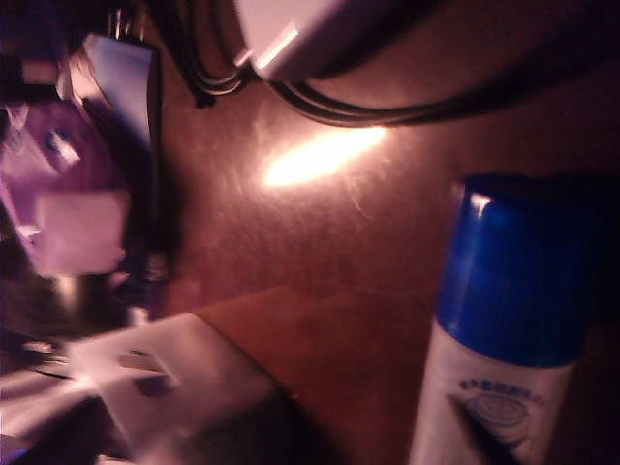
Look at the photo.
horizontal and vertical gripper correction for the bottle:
Right 2 inches, up 0 inches.
